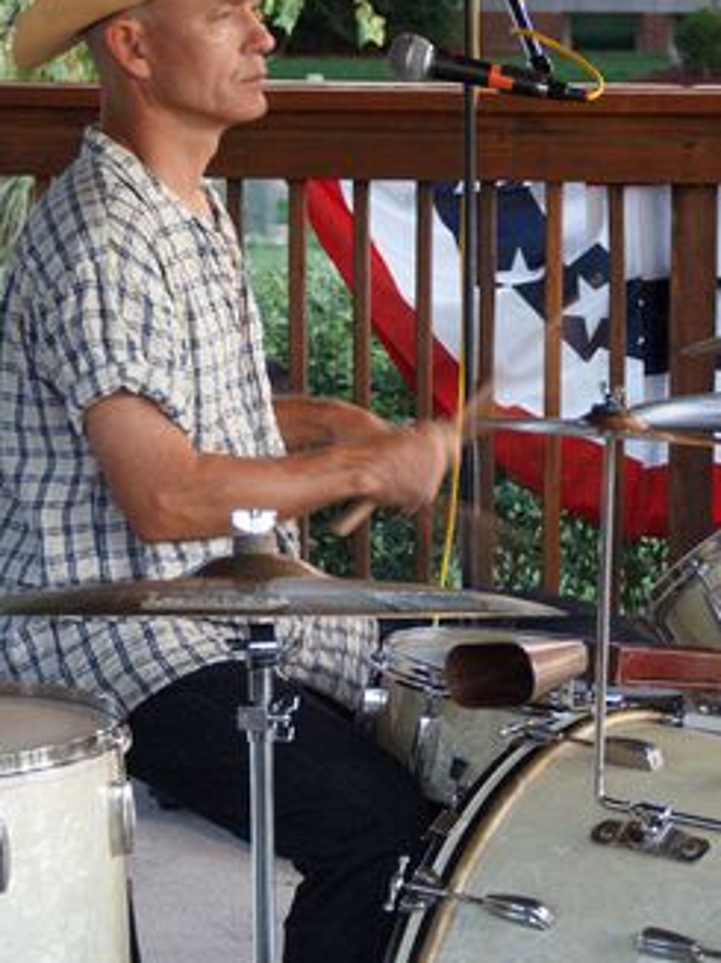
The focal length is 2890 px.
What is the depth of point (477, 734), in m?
3.670
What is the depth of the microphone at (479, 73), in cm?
434.4
